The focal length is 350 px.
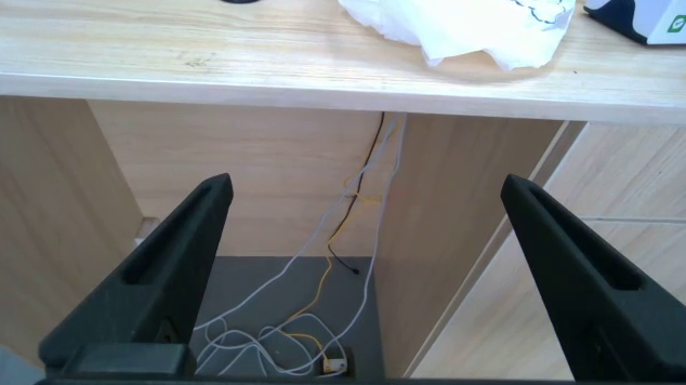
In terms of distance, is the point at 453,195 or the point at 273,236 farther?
the point at 273,236

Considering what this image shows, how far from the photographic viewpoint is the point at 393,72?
29.7cm

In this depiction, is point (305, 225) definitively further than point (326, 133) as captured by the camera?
Yes

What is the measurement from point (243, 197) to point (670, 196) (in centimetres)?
92.8

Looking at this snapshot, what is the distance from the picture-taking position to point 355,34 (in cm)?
35.7

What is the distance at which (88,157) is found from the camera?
2.706 feet

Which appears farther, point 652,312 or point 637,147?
point 637,147

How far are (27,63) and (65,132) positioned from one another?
613 mm

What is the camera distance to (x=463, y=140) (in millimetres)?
555

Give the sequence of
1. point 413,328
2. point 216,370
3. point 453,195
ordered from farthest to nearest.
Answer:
point 216,370, point 413,328, point 453,195

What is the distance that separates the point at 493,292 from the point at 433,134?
1.011 feet

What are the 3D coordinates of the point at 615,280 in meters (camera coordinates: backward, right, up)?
(-0.087, 0.067, -0.022)

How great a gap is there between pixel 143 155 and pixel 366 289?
77.9 cm

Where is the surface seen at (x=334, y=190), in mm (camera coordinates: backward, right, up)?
(-1044, -24, 4)

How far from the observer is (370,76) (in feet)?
0.95

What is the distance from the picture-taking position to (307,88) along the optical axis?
0.26m

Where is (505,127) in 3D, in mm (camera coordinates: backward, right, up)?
(-439, 199, 80)

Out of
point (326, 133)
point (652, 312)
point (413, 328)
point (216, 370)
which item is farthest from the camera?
point (216, 370)

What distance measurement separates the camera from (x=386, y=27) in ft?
1.13

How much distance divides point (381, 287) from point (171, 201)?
0.68 m

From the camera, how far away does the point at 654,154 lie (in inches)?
13.10

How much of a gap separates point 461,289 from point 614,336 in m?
0.49

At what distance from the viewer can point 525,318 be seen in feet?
1.93
